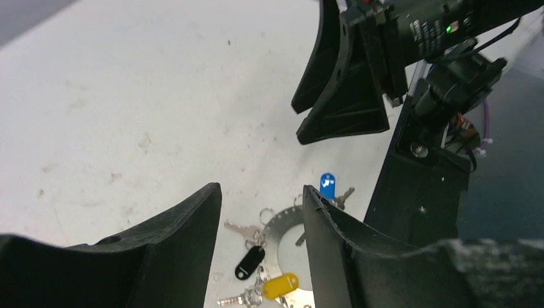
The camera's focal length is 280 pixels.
> If you rotated this photo by 180 degrees, would the silver key at pixel x=250, y=295 be the higher of the two, compared with the blue-tagged key at pixel x=327, y=184?
yes
> Sliding a ruler held flat across the picture from its top edge downward, which of the silver key at pixel x=250, y=295 or the blue-tagged key at pixel x=327, y=184 does the ruler reach first?
the blue-tagged key
